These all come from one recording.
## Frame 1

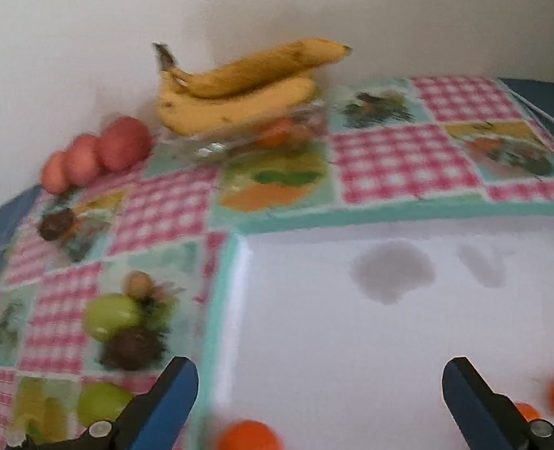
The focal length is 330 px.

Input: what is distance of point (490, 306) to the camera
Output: 17.7 cm
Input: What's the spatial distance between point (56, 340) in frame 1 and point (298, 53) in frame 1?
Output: 38.3 cm
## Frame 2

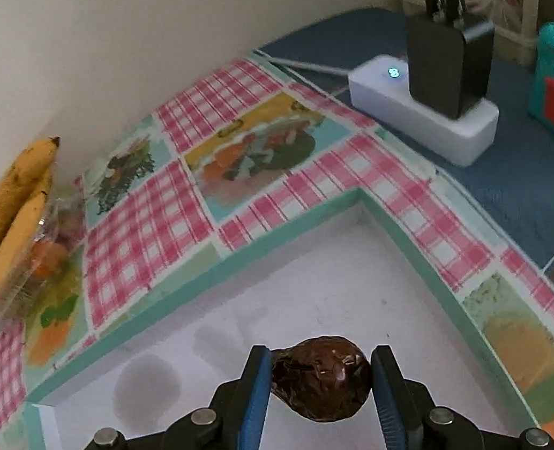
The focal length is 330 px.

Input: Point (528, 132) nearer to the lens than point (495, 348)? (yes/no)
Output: No
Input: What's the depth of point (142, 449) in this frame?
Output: 6.3 cm
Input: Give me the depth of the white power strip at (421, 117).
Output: 19.6 cm
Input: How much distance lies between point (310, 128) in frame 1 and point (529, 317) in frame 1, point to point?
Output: 26.7 cm
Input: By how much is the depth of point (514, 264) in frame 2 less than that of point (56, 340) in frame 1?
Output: 12.2 cm
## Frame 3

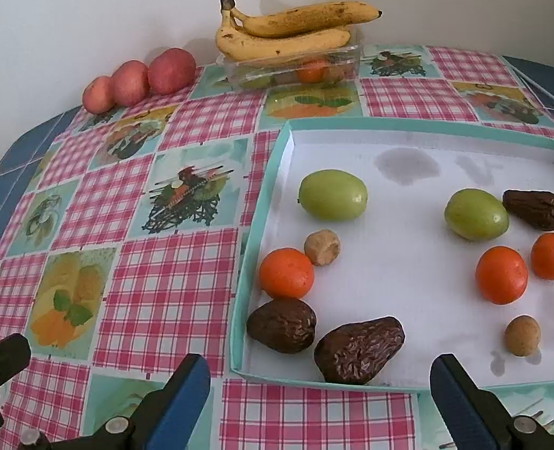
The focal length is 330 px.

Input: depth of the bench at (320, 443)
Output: 16.3 cm
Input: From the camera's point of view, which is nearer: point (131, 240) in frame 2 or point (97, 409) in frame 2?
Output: Point (97, 409) in frame 2
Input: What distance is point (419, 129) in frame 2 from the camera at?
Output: 20.6 cm
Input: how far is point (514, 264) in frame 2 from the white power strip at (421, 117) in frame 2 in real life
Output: 11.2 cm
